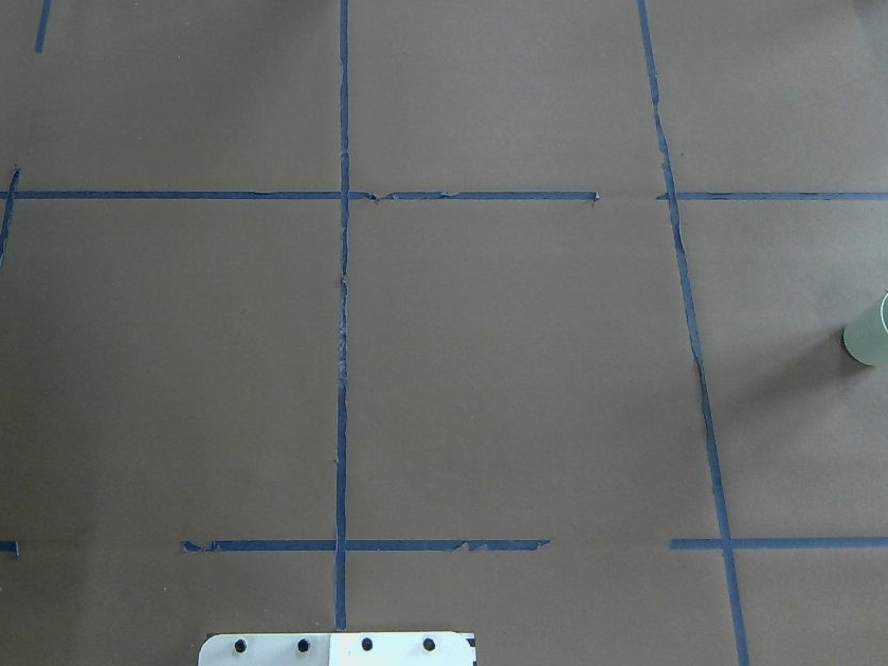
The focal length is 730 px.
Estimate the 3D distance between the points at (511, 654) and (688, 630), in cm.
18.0
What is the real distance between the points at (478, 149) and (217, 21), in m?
0.393
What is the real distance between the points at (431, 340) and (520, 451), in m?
0.154
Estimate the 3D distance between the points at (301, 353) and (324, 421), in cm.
8.2
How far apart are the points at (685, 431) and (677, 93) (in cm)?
43.8
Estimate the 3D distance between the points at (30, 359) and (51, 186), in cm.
21.6
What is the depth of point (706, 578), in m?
0.749
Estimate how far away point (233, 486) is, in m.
0.776
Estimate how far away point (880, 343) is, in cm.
77.1
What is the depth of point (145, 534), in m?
0.759
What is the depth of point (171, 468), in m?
0.784
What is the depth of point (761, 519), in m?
0.768
